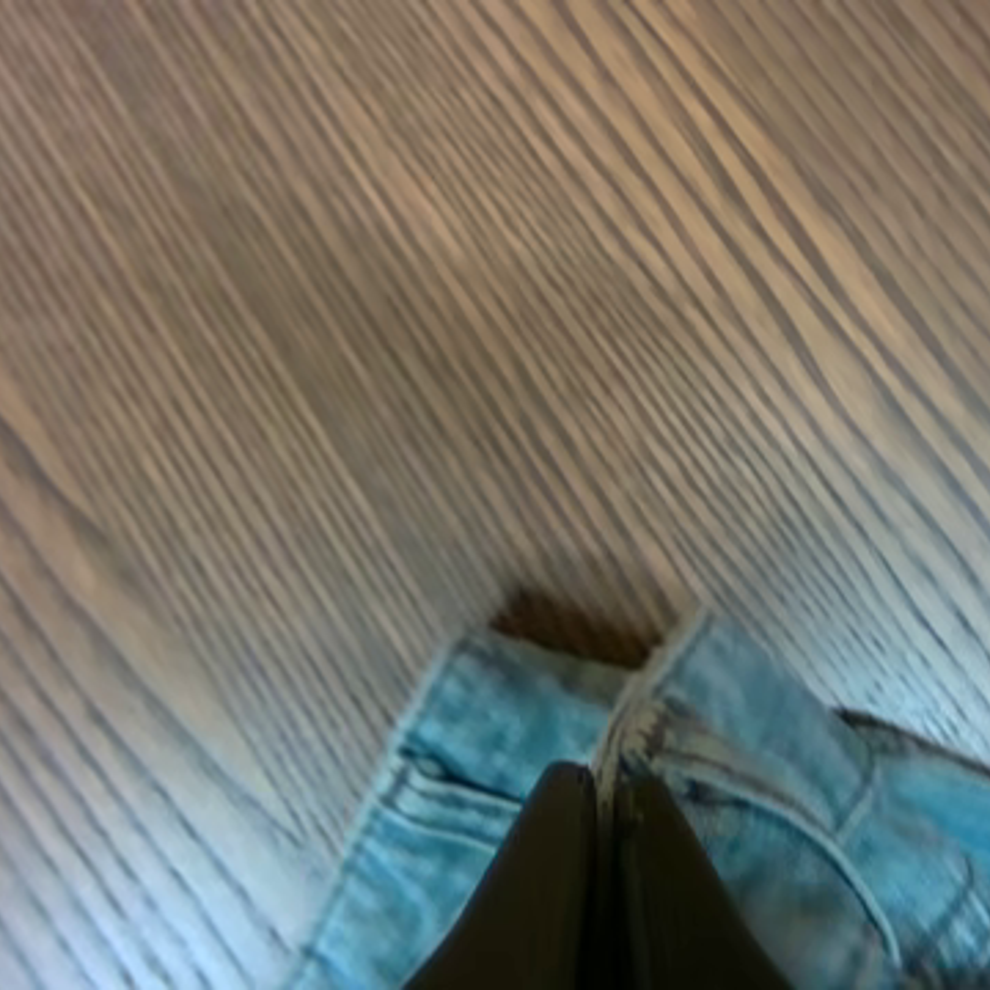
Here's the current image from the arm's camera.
**Does the extended centerline of the gripper come within 2 inches of the denim shorts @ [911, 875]?**
No

**How far past the fingertips, in the pointing direction, is the denim shorts? Roughly is fine. Reply in plain English.**
Along where the gripper points, the separation between its tips and the denim shorts is 2 inches.

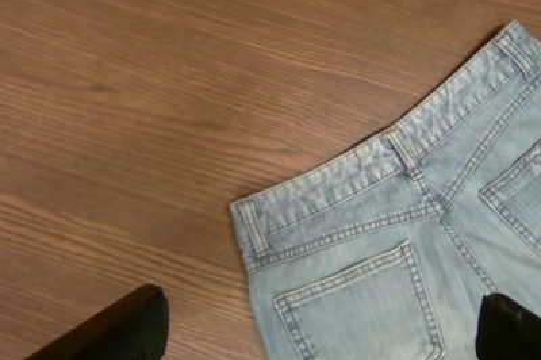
**How far past the fingertips, in the pointing direction, is the denim shorts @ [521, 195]? Roughly is fine. Reply in plain English.**
Along where the gripper points, the separation between its tips and the denim shorts is 12 inches.

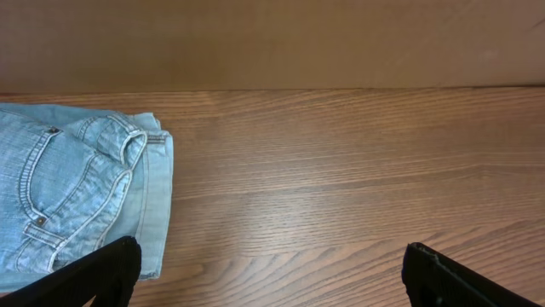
**How far past the fingertips, in the pointing direction, is the denim shorts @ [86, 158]? Roughly is fine. Reply in plain English.**
Along where the gripper points, the separation between its tips and the denim shorts is 9 inches.

